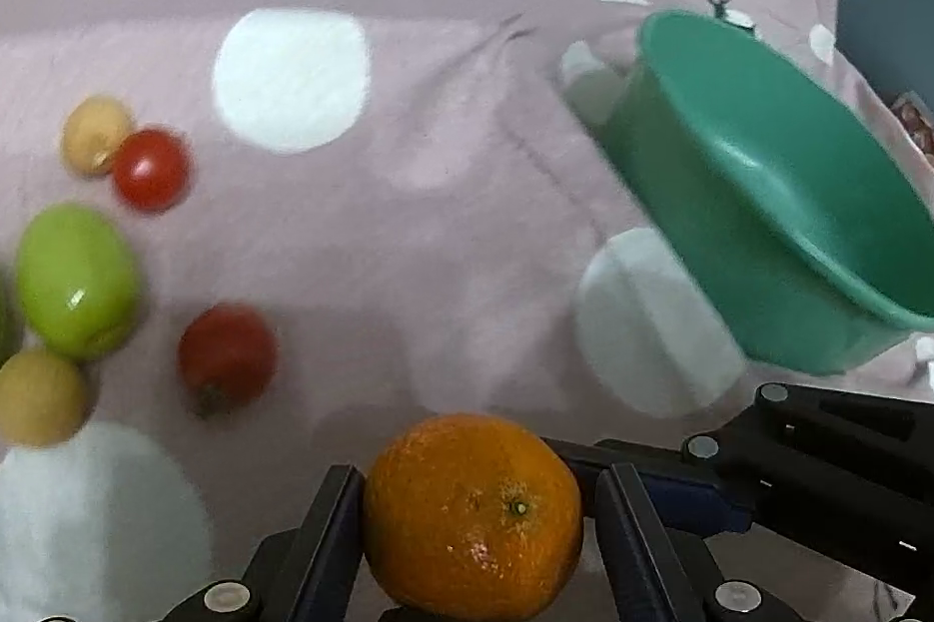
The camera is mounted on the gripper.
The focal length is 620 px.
**Question:** If both were the same real size, which would look bigger in the photo: the orange near (x=469, y=505) or the darker red tomato near (x=153, y=159)? Answer in JSON.
**Answer:** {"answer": "the orange"}

**Question:** Starting at the camera, which would the arm touch after the longer straight move, the orange near (x=469, y=505) or the darker red tomato near (x=153, y=159)? Answer in JSON.
**Answer:** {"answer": "the darker red tomato"}

**Question:** Suppose I flip the picture like a mirror. Where does the darker red tomato near (x=153, y=159) land relative to the orange near (x=469, y=505): left or right? Answer in JSON.
**Answer:** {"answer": "right"}

**Question:** A bar sliding in from the right side of the image would reach which one last, the darker red tomato near (x=153, y=159) or the orange near (x=469, y=505)? Answer in JSON.
**Answer:** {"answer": "the darker red tomato"}

